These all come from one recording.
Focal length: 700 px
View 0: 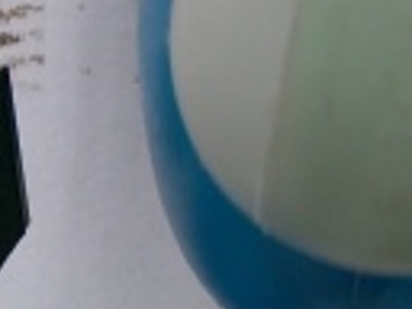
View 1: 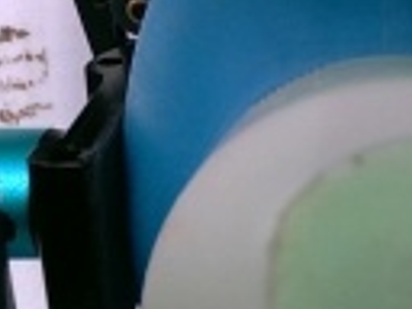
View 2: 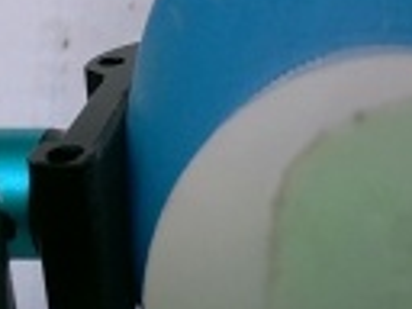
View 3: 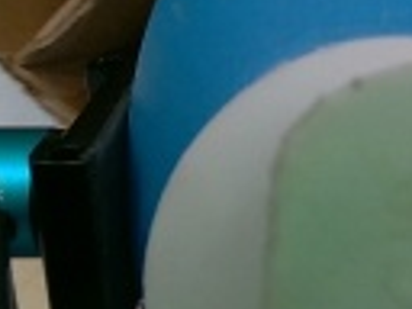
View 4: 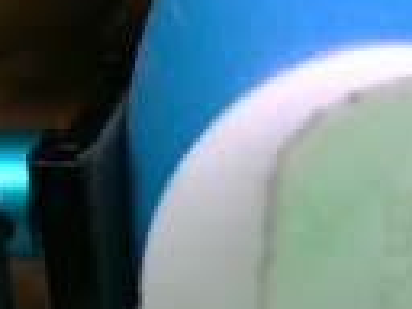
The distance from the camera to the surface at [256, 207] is 0.060 m.
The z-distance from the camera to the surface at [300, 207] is 0.057 m.
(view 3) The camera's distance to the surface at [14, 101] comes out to 0.403 m.
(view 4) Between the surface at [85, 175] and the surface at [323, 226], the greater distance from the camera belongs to the surface at [85, 175].
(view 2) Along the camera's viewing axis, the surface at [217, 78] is 0.078 m out.
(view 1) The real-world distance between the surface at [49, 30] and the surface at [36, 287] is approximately 0.112 m.
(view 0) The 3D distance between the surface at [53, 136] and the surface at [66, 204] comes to 0.030 m.
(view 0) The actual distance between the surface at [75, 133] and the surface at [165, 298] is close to 0.083 m.
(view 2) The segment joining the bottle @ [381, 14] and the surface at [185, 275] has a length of 0.033 m.
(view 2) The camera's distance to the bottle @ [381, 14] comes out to 0.071 m.
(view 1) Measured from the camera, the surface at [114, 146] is 0.086 m away.
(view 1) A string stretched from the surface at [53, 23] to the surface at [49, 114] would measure 0.039 m.
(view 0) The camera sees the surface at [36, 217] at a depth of 0.324 m.
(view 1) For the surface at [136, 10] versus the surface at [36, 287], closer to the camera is the surface at [136, 10].
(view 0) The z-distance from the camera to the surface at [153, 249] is 0.319 m.
